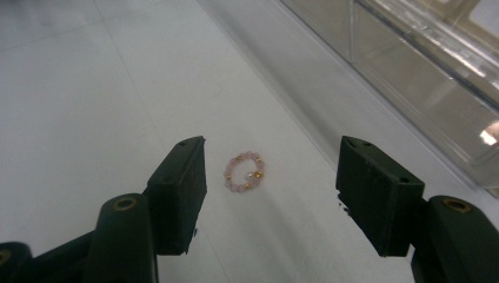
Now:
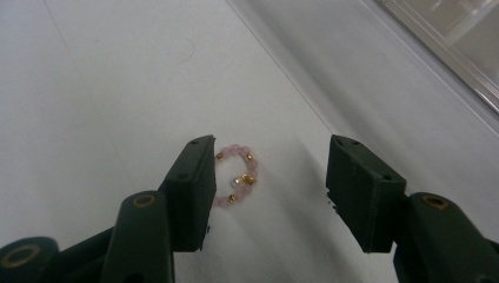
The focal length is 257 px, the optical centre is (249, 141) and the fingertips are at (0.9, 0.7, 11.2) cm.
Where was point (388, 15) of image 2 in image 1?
[356, 72]
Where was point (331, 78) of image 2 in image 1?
[316, 111]
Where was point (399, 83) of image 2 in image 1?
[363, 116]
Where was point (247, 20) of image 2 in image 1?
[258, 72]
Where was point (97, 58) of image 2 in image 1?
[154, 92]
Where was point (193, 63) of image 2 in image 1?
[221, 98]
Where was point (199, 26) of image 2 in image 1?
[225, 74]
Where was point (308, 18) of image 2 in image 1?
[300, 71]
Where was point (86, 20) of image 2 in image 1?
[148, 68]
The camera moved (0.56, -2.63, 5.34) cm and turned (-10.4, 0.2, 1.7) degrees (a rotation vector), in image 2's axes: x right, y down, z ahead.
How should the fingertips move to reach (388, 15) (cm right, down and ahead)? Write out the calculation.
Same point in image 1: (356, 72)
Lens distortion: small
Corrected for the turn = (356, 72) rotated by (10.4, -0.2, -1.7) degrees = (359, 15)
Disparity in x = 359 − 388 = -29 px
Pixels from centre = 359 − 249 = 110 px
Depth = (focal length × move right − pixels from centre × move ahead) / disparity = (257 × 0.56 − 110 × 5.34) / (-29) = (143.92 − 587.4) / (-29) = -443.48 / (-29) = 15.3 cm
Right of the camera = (x − centre x) × depth / focal length = (388 − 249) × 15.3 / 257 = 8.3 cm
Down from the camera = (y − centre y) × depth / focal length = (15 − 141) × 15.3 / 257 = -7.5 cm
From the fingertips = (right, down, depth) − fingertips = (8.3, -7.5, 15.3) − (0.9, 0.7, 11.2) = (7.4, -8.2, 4.1) cm
Would closing now pinch that exact spot? no
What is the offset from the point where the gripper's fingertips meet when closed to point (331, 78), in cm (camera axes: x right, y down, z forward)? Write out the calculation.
Same point in image 1: (316, 111)
Lens distortion: small
Corrected for the turn = (316, 111) rotated by (10.4, -0.2, -1.7) degrees = (316, 60)
Disparity in y = 60 − 78 = -18 px
Pixels from centre = 60 − 141 = -81 px
Depth = (focal length × move down − pixels from centre × move ahead) / disparity = (257 × (-2.63) − (-81) × 5.34) / (-18) = (-675.91 − (-432.54)) / (-18) = -243.37 / (-18) = 13.5 cm
Right of the camera = (x − centre x) × depth / focal length = (331 − 249) × 13.5 / 257 = 4.3 cm
Down from the camera = (y − centre y) × depth / focal length = (78 − 141) × 13.5 / 257 = -3.3 cm
From the fingertips = (right, down, depth) − fingertips = (4.3, -3.3, 13.5) − (0.9, 0.7, 11.2) = (3.4, -4.0, 2.3) cm
Would closing now pinch that exact spot? no
